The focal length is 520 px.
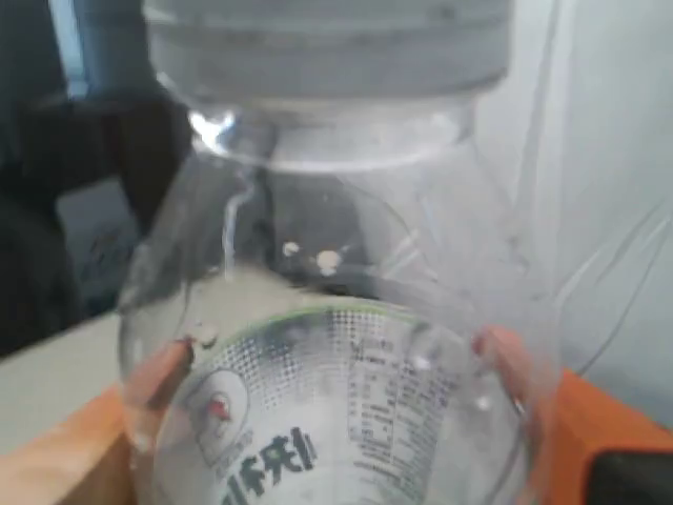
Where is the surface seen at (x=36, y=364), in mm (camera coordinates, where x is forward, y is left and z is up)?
(724, 413, -185)

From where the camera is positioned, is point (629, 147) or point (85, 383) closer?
point (629, 147)

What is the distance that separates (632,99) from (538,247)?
19.9cm

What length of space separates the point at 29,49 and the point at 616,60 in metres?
1.77

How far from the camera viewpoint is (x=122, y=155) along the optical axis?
1.59 metres

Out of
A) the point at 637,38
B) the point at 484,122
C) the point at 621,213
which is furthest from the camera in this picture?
the point at 484,122

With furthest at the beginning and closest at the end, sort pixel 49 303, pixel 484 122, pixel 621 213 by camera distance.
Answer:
pixel 49 303 → pixel 484 122 → pixel 621 213

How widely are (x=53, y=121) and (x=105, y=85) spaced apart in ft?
1.08

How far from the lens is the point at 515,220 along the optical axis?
65.5cm

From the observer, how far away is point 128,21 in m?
1.72

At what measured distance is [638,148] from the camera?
21.17 inches

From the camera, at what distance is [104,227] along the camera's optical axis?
151.5 centimetres

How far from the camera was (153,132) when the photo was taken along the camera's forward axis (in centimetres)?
166.9

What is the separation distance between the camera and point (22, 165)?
1.73 metres

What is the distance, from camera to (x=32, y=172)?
1722 mm

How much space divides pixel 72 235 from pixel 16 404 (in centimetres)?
88.9

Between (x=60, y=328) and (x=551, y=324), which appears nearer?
(x=551, y=324)

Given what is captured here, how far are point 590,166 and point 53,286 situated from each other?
1572mm

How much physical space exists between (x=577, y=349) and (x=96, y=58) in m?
1.80

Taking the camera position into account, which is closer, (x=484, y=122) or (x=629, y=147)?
(x=629, y=147)

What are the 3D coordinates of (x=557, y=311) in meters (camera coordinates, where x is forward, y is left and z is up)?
(0.653, -0.278, -0.102)

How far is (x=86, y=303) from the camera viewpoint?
150.8 centimetres

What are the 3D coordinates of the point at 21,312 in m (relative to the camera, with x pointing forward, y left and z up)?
(1.741, 1.043, -0.274)
